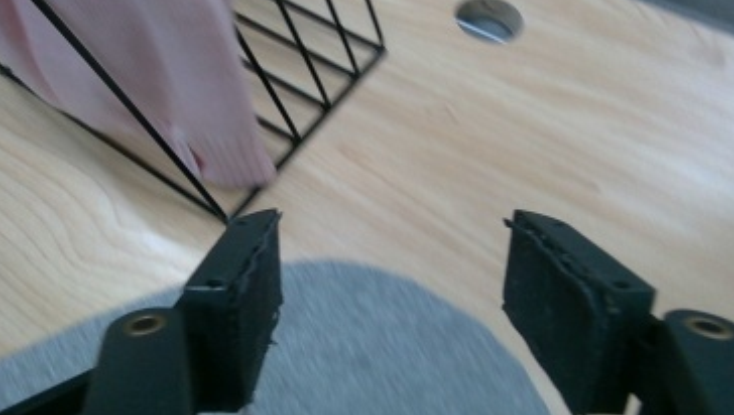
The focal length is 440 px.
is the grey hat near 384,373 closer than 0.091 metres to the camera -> No.
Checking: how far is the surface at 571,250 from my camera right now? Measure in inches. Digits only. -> 3
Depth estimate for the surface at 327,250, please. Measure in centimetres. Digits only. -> 23
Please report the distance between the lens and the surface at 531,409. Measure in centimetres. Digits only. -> 19
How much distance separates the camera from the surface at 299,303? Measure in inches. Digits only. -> 8
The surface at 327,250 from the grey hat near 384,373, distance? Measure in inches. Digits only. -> 3
